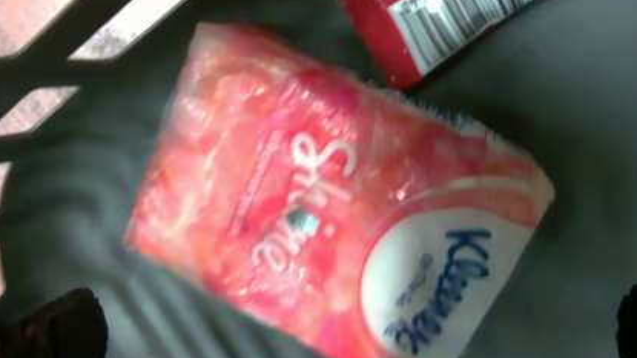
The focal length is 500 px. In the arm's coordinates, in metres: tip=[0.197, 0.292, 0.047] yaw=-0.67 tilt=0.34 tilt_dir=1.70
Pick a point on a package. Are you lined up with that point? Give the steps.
Package: pixel (343, 208)
Where the gripper would land: (358, 313)
Offset right in the picture: about -0.004 m
Offset up in the picture: about 0.021 m
Picture right, in the arm's axes = (cos(yaw), sin(yaw)) = (cos(-0.67), sin(-0.67)) = (0.784, -0.621)
Picture up, in the arm's axes = (-sin(yaw), cos(yaw)) = (0.621, 0.784)
Move = offset right * picture right + offset up * picture up = -0.004 * (0.784, -0.621) + 0.021 * (0.621, 0.784) = (0.010, 0.019) m
Goal = tip + move = (0.197, 0.292) + (0.010, 0.019) = (0.207, 0.311) m
Length of the move = sqrt(0.010^2 + 0.019^2) = 0.021 m
Lined up (within 0.02 m)? 0.021 >= 0.02, so no
